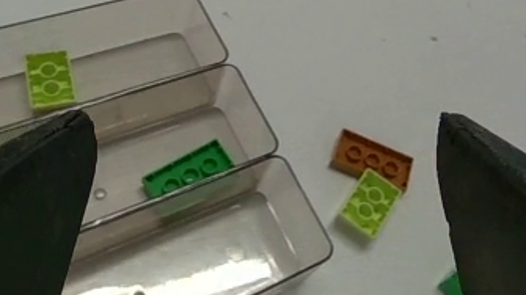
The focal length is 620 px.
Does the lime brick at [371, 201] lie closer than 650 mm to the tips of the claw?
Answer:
Yes.
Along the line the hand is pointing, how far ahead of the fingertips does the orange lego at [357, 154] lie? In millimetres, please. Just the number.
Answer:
175
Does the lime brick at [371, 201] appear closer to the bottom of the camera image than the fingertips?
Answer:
Yes.
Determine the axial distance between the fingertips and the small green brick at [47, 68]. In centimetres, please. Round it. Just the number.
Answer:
20
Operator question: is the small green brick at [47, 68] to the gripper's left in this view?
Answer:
Yes.
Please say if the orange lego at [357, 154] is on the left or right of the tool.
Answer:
right
